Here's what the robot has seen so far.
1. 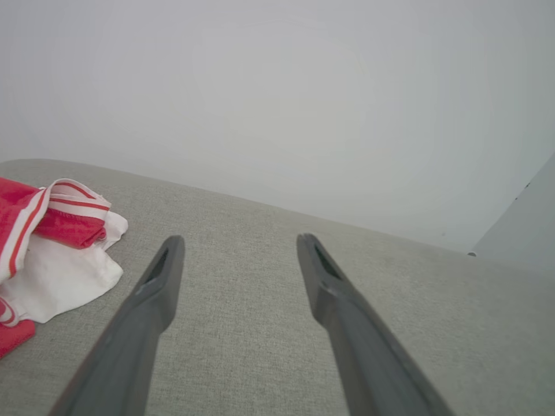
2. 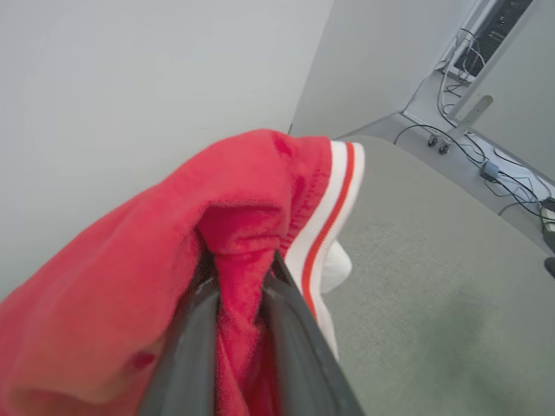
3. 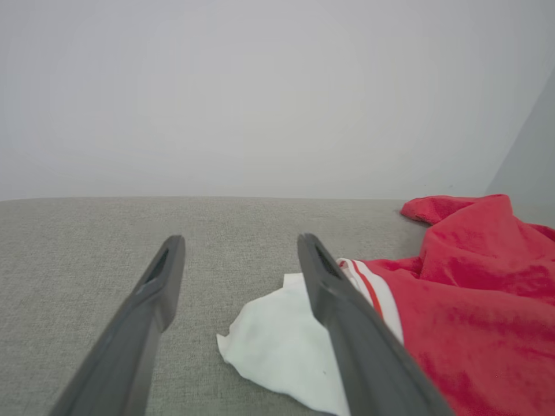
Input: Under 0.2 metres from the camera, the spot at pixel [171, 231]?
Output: No.
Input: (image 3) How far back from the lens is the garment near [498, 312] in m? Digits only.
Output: 0.199
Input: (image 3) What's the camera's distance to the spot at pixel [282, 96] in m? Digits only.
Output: 0.470
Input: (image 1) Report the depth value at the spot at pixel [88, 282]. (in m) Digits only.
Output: 0.234
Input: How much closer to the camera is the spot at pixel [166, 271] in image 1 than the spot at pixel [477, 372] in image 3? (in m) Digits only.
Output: 0.093
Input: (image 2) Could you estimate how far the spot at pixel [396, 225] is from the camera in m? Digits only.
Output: 0.505
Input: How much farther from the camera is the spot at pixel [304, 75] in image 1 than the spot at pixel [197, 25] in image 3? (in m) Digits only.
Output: 0.121
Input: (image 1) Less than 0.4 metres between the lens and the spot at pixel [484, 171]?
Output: No.
